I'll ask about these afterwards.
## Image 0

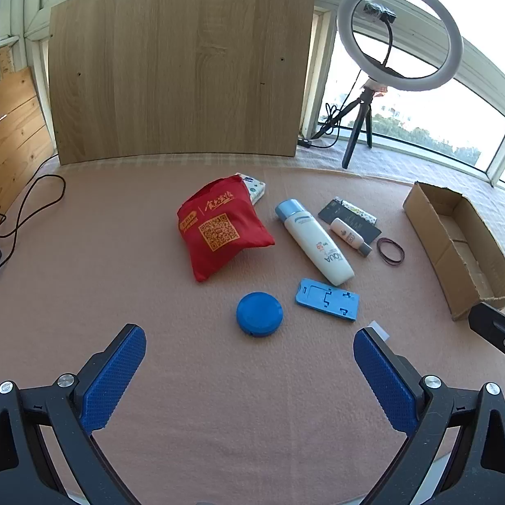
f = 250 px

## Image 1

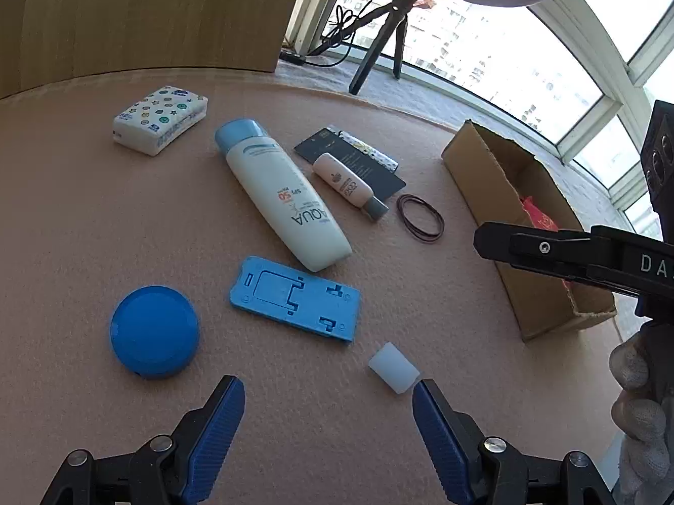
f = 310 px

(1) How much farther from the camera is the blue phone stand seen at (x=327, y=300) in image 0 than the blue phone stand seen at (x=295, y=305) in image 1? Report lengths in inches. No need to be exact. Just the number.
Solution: 4
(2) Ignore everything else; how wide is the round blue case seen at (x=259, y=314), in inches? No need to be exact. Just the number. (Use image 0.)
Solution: 2
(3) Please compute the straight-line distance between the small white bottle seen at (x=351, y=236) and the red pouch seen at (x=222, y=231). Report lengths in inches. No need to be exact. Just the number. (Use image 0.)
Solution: 7
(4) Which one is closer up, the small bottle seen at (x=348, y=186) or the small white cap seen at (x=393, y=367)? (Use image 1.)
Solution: small white cap
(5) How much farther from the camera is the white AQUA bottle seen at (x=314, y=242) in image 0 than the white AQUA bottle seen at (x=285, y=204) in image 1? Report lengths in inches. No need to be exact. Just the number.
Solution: 5
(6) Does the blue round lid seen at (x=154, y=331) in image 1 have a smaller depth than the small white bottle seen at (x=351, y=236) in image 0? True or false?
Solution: true
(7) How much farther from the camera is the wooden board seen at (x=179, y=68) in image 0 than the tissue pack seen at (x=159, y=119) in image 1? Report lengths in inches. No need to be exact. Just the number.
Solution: 7
